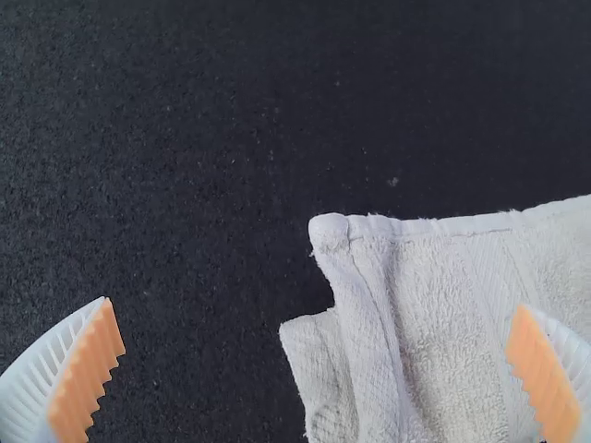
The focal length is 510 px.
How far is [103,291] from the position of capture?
184mm

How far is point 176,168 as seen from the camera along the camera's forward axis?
0.20 meters

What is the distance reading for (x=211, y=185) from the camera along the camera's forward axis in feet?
0.64

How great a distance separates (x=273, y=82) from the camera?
20.7cm

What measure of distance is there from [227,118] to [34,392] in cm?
14.3

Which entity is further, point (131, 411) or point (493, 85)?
point (493, 85)

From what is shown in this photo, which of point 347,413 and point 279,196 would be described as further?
point 279,196

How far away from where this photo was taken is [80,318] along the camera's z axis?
10.8cm

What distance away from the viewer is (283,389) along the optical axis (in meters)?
0.18

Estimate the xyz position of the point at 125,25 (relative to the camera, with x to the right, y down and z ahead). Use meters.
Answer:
(-0.091, -0.097, 0.207)

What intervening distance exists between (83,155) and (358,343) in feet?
0.45

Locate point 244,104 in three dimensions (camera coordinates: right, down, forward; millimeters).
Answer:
(-31, -52, 204)

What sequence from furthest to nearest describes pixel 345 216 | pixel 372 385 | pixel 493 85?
pixel 493 85, pixel 345 216, pixel 372 385

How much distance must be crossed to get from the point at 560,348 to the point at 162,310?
0.466 ft

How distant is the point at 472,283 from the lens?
0.641 feet

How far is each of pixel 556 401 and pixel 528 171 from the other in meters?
0.14

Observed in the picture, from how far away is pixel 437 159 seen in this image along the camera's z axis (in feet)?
0.68

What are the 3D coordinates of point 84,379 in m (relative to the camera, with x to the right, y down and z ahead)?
(-0.053, 0.034, 0.099)

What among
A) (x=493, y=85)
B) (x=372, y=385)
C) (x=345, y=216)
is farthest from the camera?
(x=493, y=85)

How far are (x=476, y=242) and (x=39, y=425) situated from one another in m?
0.17

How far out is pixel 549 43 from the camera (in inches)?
8.91

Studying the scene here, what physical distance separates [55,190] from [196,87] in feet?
0.25
